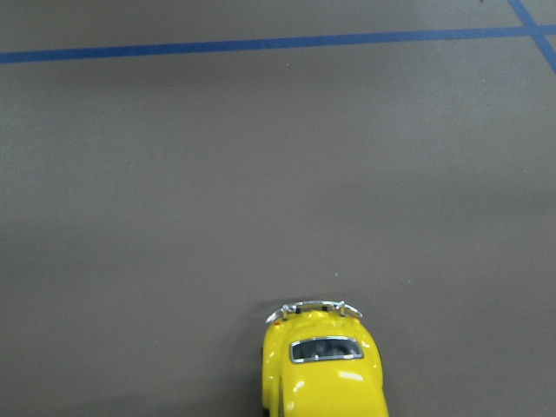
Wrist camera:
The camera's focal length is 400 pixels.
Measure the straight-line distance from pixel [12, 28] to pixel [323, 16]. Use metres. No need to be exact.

0.22 m.

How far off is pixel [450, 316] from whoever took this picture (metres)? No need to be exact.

0.19 m.

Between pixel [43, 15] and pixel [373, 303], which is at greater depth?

Pixel [43, 15].

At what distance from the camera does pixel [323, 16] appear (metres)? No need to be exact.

0.30 m.

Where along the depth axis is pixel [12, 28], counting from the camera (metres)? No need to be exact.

0.28 m.

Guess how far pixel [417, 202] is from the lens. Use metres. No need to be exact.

0.22 m.

